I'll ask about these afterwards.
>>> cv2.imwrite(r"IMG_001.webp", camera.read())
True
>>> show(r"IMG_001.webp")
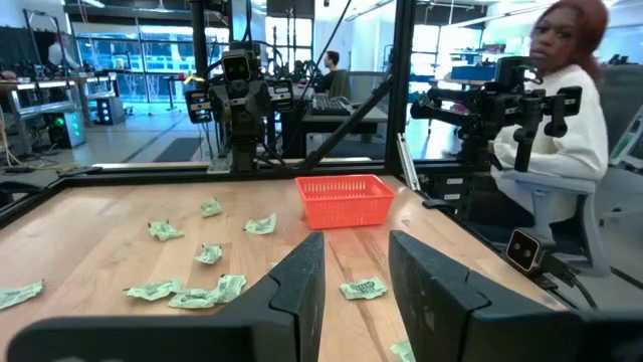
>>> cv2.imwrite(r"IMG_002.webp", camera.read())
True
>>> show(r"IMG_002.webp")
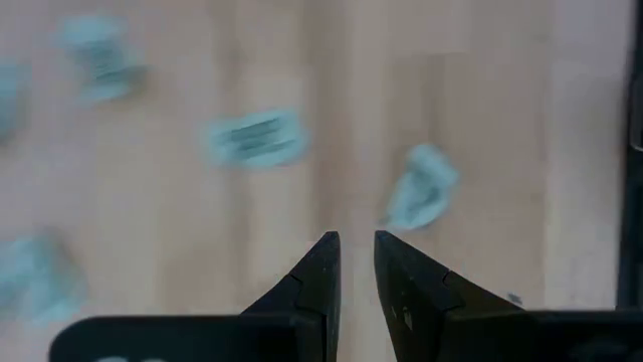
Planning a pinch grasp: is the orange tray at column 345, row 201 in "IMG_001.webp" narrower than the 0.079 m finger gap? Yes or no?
No
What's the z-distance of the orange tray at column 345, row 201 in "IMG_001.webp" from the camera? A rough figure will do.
Approximately 0.51 m
